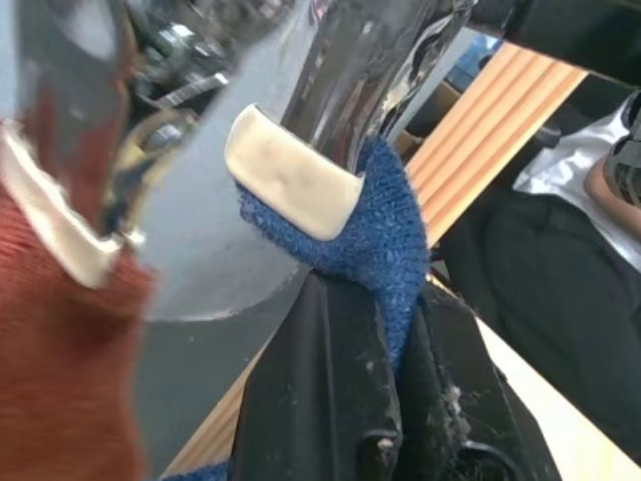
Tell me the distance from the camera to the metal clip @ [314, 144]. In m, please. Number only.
0.080
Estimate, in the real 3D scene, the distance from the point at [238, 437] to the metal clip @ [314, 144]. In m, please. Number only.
0.037
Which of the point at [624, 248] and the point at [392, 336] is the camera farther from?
point at [624, 248]
